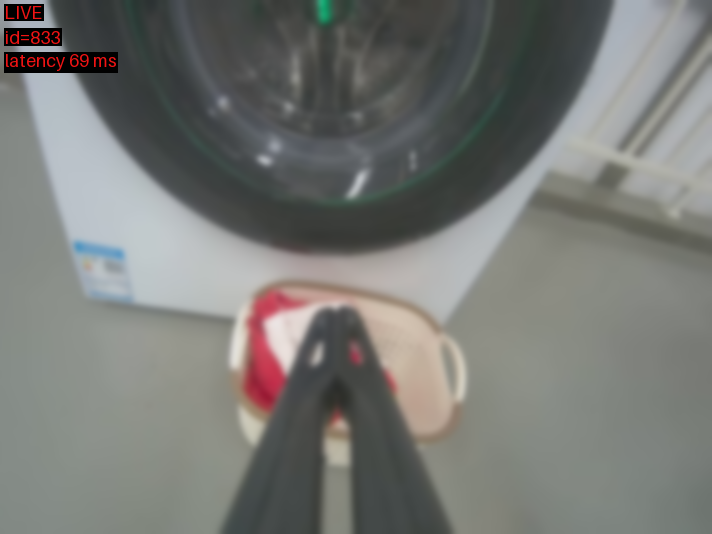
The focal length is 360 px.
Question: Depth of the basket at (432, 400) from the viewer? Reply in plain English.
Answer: It's roughly 56.6 cm from the lens.

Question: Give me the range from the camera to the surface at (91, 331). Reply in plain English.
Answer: Maybe 51.3 cm.

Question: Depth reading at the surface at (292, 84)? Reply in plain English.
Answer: Close to 43.1 cm.

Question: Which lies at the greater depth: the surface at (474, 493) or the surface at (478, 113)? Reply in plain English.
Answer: the surface at (474, 493)

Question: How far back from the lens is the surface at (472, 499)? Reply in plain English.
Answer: Depth: 54.2 cm.

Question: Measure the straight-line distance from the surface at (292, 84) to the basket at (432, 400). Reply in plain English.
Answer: That's roughly 49.1 cm.

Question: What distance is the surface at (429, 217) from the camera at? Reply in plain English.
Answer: It's about 45.4 cm away.

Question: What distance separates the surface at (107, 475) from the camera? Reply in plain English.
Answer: It's 39.4 cm away.

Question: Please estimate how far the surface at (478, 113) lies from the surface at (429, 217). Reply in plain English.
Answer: About 12.7 cm.

